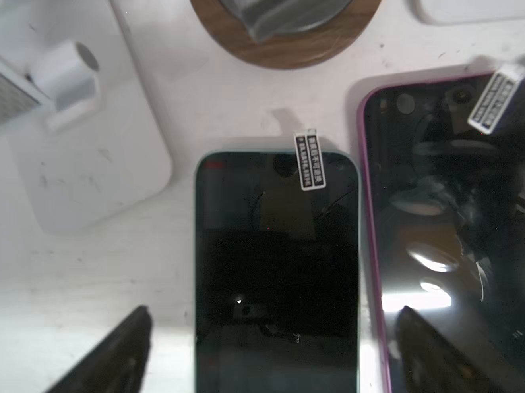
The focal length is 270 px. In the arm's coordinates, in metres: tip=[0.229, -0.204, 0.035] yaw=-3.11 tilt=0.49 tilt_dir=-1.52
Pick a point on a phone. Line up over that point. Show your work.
Phone: pixel (276, 234)
Where the gripper would land: (269, 289)
Error right in the image ≈ 0.004 m
Error up in the image ≈ 0.023 m
Image right, in the arm's axes = (cos(yaw), sin(yaw)) = (cos(-3.11), sin(-3.11)) = (-1.000, -0.032)
Image up, in the arm's axes = (-sin(yaw), cos(yaw)) = (0.032, -1.000)
Move = error right * image right + error up * image up = 0.004 * (-1.000, -0.032) + 0.023 * (0.032, -1.000) = (-0.003, -0.023) m
New position = tip + move = (0.229, -0.204) + (-0.003, -0.023) = (0.226, -0.227) m
Length of the move = sqrt((-0.003)^2 + (-0.023)^2) = 0.023 m
Lined up before the move (within 0.02 m)? 0.023 >= 0.02, so no
